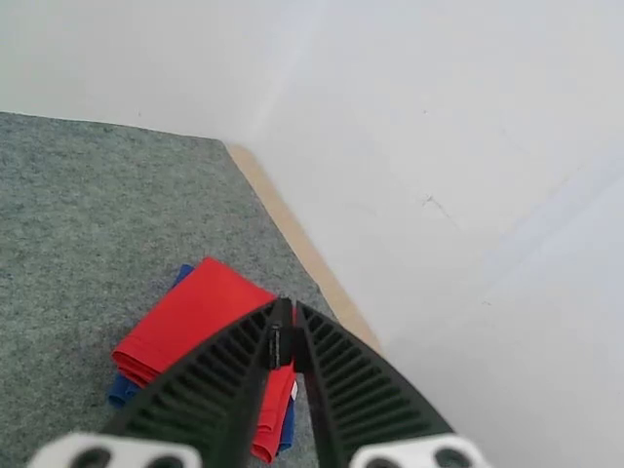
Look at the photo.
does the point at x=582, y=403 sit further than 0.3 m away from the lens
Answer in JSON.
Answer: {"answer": true}
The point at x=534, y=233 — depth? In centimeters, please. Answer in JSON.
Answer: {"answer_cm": 47.6}
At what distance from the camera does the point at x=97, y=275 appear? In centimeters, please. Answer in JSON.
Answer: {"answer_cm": 42.2}
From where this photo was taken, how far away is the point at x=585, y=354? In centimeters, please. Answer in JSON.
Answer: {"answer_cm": 45.3}
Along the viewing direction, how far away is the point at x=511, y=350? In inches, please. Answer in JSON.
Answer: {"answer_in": 19.8}
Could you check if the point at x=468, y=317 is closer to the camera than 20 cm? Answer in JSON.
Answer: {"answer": false}
